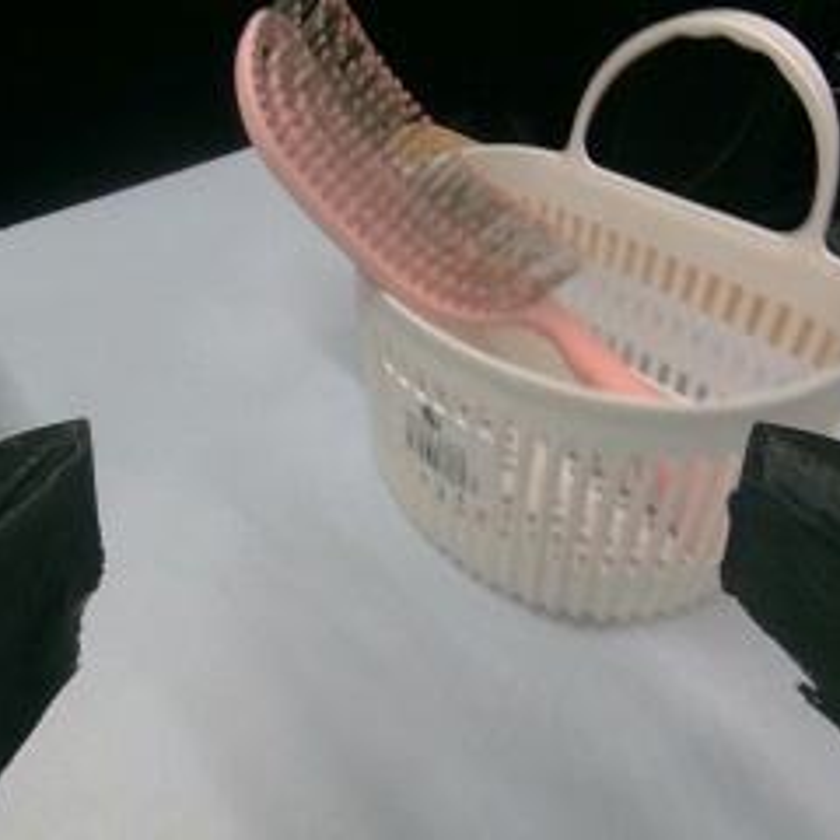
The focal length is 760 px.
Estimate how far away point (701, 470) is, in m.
0.193
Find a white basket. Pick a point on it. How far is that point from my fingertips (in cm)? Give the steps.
Where the fingertips would meet: at (395, 463), depth ≈ 11.2 cm
White basket: at (551, 474), depth ≈ 20.2 cm
Ahead = object depth − fingertip depth = 20.2 − 11.2 = 9.0 cm
Right of the fingertips ≈ 4.9 cm
Down from the fingertips ≈ 0.8 cm
Distance = √(ahead² + right² + down²) = √(9.0² + 4.9² + 0.8²) = 10.3 cm
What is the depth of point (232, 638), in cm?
25.3
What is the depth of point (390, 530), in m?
0.284
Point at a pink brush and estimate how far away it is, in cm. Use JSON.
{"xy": [323, 141], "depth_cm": 22.4}
